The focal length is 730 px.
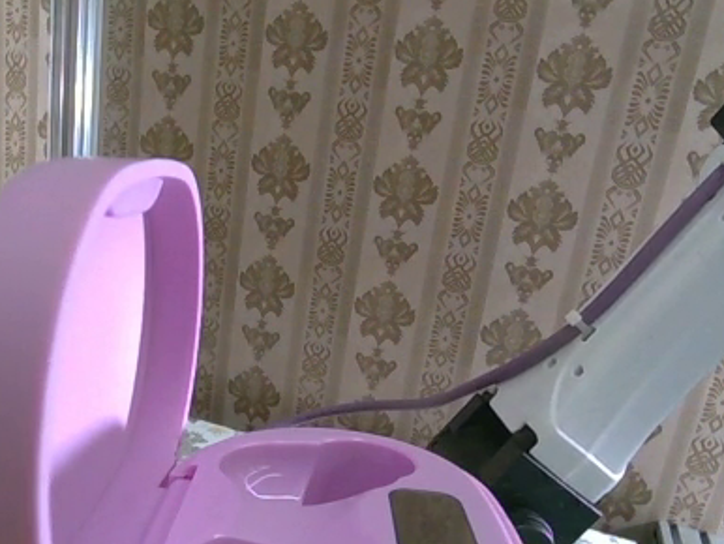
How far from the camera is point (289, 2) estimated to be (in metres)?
0.773

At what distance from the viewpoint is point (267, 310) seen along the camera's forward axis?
0.843 metres

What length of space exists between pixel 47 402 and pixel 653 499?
814 millimetres

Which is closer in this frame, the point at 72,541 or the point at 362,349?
the point at 72,541

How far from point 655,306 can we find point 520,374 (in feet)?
0.236

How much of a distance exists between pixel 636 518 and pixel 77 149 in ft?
2.444

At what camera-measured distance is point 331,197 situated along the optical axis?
797 millimetres

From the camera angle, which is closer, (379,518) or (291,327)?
(379,518)

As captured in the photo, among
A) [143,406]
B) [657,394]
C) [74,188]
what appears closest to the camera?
[74,188]

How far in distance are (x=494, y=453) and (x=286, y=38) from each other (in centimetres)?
56.3

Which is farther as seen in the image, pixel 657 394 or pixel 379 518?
pixel 657 394

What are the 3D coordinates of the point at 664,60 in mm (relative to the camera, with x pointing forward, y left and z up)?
(695, -276, 191)

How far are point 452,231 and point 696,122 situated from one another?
0.245m

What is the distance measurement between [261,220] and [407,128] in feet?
0.630

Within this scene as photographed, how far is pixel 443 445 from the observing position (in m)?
0.380

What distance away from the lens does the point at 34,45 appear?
0.791 m

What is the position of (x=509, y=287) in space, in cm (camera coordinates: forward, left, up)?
(76.5, -15.1, -1.7)

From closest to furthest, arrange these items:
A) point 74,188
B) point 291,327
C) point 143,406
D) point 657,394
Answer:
point 74,188, point 143,406, point 657,394, point 291,327

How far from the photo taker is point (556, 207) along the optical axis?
0.740 metres

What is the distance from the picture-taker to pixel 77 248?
0.062 m

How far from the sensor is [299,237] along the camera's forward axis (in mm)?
816

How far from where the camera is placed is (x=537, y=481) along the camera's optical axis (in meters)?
0.332

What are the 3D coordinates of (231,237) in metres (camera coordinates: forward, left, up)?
(0.837, 0.150, 0.039)
